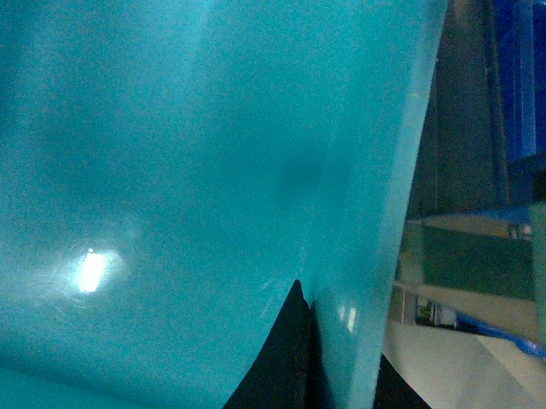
Tell me the distance from the viewpoint to the point at (107, 144). (in centimeters) Digits only.
15.7
the camera and the point at (264, 80) less than 30 cm apart?
Yes
I'd like the distance from the camera to the point at (117, 252). (in centimeters) Digits only.
15.0
Can you tell how far the point at (302, 193) is from the camera in centimeters? Digits only.
15.6
